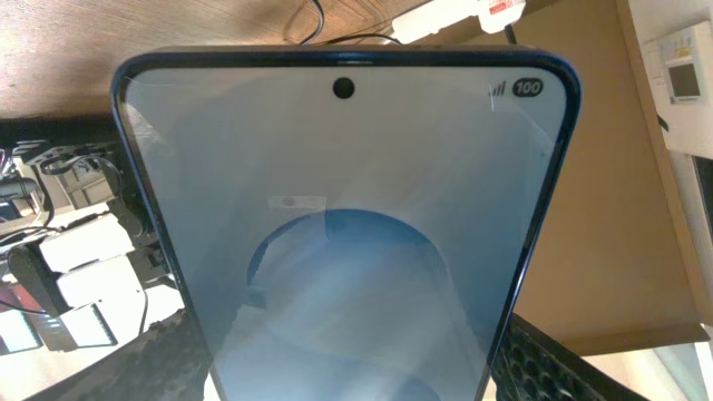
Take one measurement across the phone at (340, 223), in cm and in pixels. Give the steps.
Actual span ~ 7.8 cm
Edges: (154, 223), (540, 223)
Span in pixels = 540 - 154 = 386 px
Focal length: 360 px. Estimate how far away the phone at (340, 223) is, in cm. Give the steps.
Distance from the camera = focal length * actual span / span in pixels = 360 * 7.8 / 386 = 7.3 cm
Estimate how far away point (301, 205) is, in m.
0.071
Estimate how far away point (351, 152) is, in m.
0.066
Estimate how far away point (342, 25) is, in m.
0.420
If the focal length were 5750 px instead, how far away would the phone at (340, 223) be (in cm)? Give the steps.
Distance from the camera = focal length * actual span / span in pixels = 5750 * 7.8 / 386 = 116.2 cm
